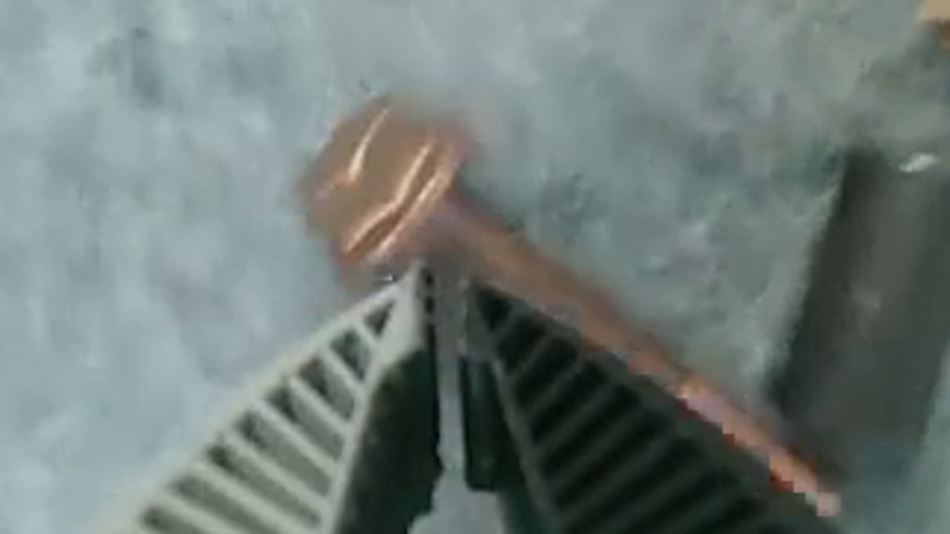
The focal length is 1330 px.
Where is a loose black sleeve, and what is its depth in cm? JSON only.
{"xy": [883, 296], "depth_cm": 15.2}
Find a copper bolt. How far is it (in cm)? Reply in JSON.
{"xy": [393, 184], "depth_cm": 13.3}
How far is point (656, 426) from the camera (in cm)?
10.9
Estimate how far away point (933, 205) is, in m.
0.153
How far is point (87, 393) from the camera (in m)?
0.138
